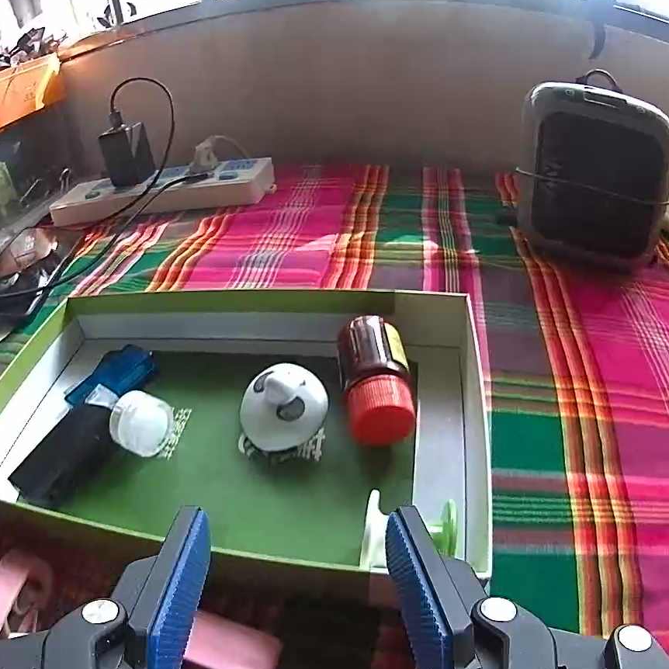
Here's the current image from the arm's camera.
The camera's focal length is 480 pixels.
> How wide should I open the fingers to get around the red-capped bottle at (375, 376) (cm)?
2.9 centimetres
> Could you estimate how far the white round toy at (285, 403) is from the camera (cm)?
20.6 centimetres
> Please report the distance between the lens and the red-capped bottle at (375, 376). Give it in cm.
19.8 centimetres
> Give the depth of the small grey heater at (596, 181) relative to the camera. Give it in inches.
10.1 inches
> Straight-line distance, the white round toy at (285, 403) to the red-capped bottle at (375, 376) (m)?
0.040 metres
